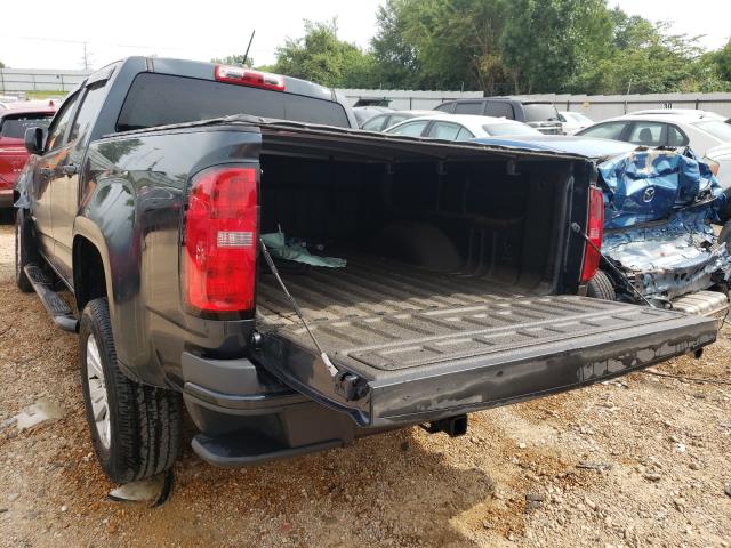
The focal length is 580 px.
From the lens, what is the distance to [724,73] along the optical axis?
109 ft

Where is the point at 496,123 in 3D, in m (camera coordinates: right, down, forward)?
(2.01, -2.31, 8.92)

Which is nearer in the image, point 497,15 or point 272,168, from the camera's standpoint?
point 272,168

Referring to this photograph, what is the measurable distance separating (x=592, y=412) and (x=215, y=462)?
2.61 metres

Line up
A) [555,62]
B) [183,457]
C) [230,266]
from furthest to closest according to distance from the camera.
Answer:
[555,62]
[183,457]
[230,266]

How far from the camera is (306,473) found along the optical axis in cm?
289

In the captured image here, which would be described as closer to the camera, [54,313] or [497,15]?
[54,313]

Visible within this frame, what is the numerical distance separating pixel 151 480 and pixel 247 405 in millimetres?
1249

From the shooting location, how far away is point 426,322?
2.52 m

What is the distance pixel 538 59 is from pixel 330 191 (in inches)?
1340

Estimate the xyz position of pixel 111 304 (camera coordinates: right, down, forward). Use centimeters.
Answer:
(-104, 12, 238)

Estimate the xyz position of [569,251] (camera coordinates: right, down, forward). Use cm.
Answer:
(108, -12, 308)

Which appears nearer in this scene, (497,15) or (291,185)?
(291,185)

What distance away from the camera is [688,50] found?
129 ft

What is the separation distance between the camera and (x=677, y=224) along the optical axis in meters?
5.09

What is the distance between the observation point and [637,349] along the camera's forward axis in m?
2.18

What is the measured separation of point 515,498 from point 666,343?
41.0 inches

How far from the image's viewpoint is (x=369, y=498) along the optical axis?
2.73m

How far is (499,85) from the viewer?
1559 inches

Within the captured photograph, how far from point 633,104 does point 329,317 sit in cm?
2835

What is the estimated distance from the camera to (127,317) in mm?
2275

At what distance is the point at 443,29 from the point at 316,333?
4198cm

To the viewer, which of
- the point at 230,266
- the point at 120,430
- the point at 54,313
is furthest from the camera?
the point at 54,313
